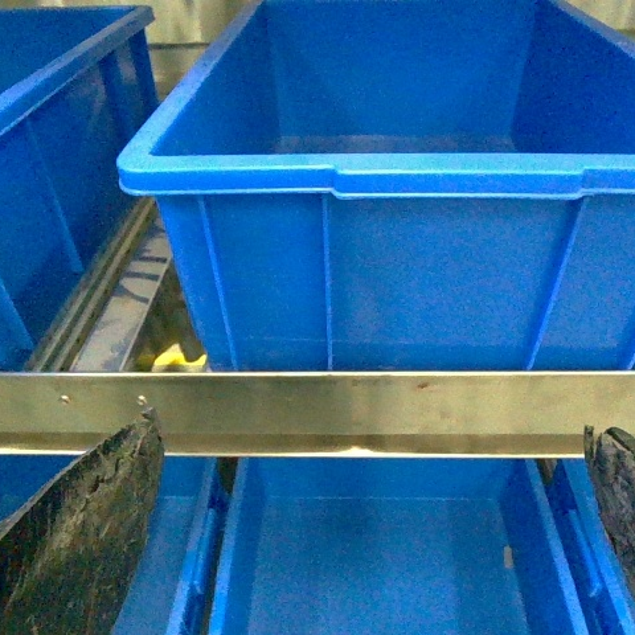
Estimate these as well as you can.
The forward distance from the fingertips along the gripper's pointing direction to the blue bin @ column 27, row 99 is 33.4 cm.
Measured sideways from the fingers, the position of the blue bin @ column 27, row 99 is 23.0 cm to the left.
